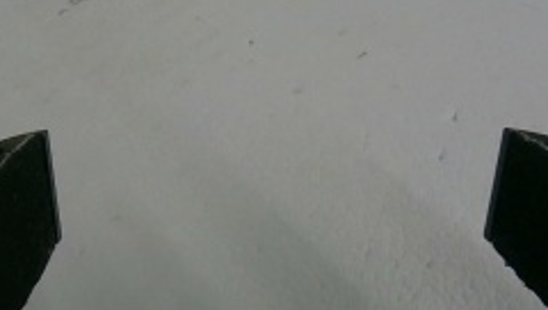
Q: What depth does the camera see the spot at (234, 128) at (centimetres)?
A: 17.4
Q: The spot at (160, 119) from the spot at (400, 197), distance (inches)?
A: 3.3
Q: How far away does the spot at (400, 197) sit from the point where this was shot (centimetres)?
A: 16.2
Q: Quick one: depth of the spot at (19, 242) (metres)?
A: 0.080
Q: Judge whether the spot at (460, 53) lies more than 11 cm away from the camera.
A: Yes.
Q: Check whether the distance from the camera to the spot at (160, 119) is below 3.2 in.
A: No.
